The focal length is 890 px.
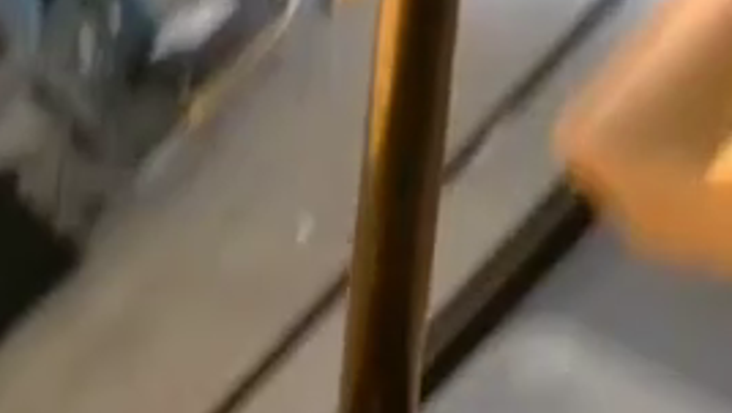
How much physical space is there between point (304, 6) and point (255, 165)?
3.072 ft

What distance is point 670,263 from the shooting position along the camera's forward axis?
1.241ft

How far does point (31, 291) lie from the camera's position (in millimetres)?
2603

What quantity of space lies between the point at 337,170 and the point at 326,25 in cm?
89.7

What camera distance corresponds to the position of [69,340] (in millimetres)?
2434

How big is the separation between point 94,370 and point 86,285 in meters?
0.441

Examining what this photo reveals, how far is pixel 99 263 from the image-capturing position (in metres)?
2.676

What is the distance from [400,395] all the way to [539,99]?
2090mm

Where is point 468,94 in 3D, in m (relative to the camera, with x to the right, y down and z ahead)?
(0.245, -0.271, 2.283)

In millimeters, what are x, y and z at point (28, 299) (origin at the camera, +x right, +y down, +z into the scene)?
(-1036, 281, 2603)

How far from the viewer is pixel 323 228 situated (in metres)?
2.186

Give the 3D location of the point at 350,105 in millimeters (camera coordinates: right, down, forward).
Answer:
(-52, -281, 2572)

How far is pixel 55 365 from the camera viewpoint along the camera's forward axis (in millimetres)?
2366

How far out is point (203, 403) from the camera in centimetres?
192.0

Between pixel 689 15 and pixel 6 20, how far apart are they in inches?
116.19

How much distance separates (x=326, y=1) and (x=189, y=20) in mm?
624

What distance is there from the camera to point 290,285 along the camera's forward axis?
2.078 meters

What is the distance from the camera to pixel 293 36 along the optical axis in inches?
125.00
